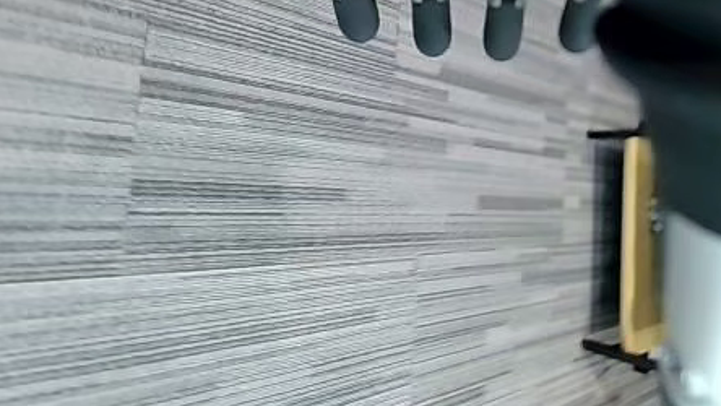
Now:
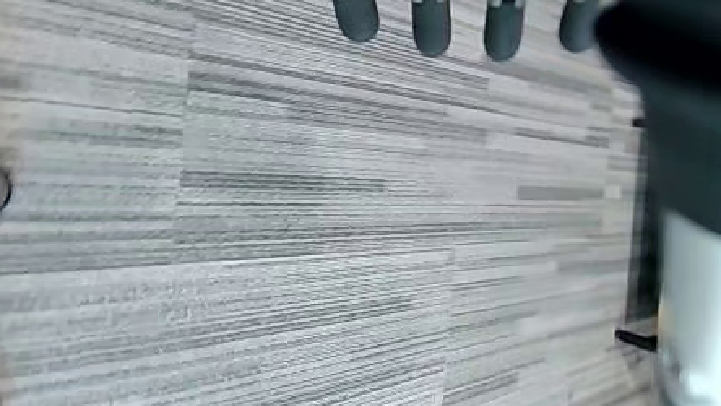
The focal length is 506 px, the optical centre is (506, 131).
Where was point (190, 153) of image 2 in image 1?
[142, 161]
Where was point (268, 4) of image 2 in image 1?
[224, 13]
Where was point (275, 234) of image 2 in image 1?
[232, 244]
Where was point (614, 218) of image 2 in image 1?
[574, 228]
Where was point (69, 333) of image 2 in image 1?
[12, 348]
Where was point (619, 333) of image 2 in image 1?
[585, 343]
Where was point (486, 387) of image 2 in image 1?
[454, 400]
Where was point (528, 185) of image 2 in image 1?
[489, 195]
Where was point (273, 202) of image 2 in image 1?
[229, 211]
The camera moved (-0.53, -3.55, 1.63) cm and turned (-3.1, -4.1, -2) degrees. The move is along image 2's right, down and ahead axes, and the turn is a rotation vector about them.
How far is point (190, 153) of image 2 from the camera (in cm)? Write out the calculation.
Same point in image 1: (142, 161)
Lens distortion: small
With the camera's turn undone = (142, 161) rotated by (3.1, 4.1, 2) degrees = (194, 121)
Disparity in y = 121 - 153 = -32 px
Pixels from centre = 121 - 131 = -10 px
Depth = (focal length × move down - pixels from centre × move ahead) / disparity = (506 × (-3.55) - (-10) × 1.63) / (-32) = (-1796.3 - (-16.3)) / (-32) = -1780 / (-32) = 55.6 cm
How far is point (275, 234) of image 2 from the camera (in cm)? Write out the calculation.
Same point in image 1: (232, 244)
Lens distortion: small
With the camera's turn undone = (232, 244) rotated by (3.1, 4.1, 2) degrees = (276, 204)
Disparity in y = 204 - 234 = -30 px
Pixels from centre = 204 - 131 = 73 px
Depth = (focal length × move down - pixels from centre × move ahead) / disparity = (506 × (-3.55) - 73 × 1.63) / (-30) = (-1796.3 - 118.99) / (-30) = -1915.29 / (-30) = 63.8 cm
